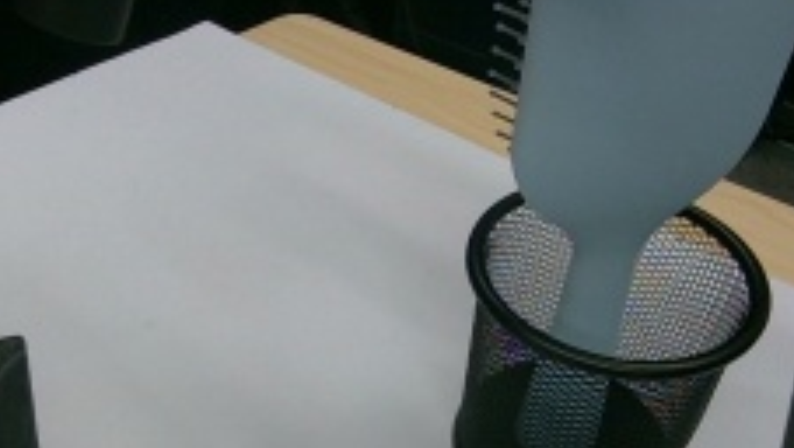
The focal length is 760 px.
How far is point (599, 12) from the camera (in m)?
0.17
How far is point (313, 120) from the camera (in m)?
0.49
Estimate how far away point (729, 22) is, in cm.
16.4
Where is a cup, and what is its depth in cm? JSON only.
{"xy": [610, 397], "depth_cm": 21.7}
